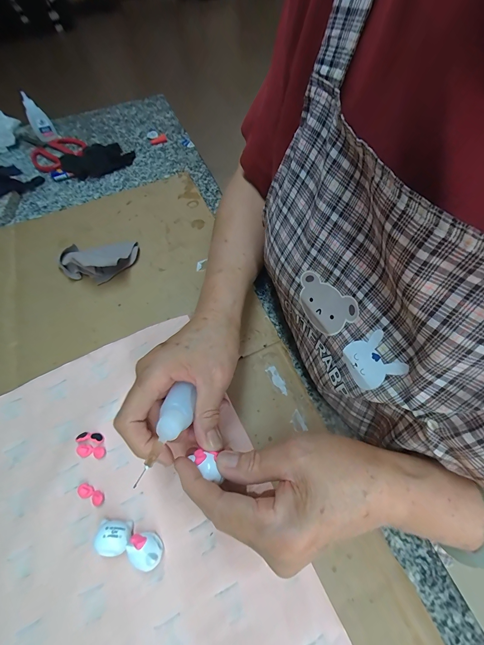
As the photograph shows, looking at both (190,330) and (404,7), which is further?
(190,330)

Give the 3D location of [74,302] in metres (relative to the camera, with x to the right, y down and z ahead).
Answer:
(-0.204, -0.024, 0.336)

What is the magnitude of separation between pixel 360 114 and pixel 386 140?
0.024m

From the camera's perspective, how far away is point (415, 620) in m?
0.189

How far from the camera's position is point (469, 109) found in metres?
0.116

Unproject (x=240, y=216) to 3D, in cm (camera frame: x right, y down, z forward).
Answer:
(-0.2, -11.8, 30.6)

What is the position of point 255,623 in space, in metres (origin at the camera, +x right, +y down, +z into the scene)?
(0.010, 0.208, 0.191)

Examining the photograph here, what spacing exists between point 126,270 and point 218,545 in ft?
0.990

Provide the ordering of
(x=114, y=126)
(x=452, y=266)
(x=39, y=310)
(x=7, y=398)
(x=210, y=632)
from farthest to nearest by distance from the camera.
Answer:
(x=114, y=126) → (x=39, y=310) → (x=7, y=398) → (x=210, y=632) → (x=452, y=266)

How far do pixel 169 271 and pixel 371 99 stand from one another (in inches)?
10.45

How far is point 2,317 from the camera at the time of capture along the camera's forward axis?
338 millimetres

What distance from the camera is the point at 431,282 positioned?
0.131 m

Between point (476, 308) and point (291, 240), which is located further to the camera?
point (291, 240)

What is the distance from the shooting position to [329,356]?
21.3cm

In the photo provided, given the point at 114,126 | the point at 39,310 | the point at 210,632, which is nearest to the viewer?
the point at 210,632

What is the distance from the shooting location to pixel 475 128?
117 millimetres

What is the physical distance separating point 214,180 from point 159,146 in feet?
0.504

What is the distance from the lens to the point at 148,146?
20.24 inches

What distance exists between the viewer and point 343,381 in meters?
0.198

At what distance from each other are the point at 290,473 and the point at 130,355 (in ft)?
0.670

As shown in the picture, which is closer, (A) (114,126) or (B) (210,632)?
(B) (210,632)

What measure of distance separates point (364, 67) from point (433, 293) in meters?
0.127

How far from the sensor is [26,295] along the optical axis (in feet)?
1.128
